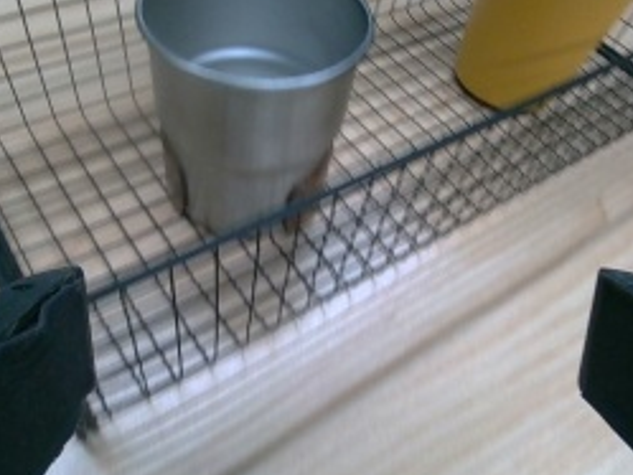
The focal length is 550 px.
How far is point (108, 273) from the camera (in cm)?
21.5
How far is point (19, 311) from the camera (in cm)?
7.4
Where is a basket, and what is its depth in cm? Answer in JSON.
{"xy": [11, 41], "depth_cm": 29.1}
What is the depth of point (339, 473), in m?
0.184
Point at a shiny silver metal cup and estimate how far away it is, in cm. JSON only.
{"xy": [255, 24], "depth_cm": 22.2}
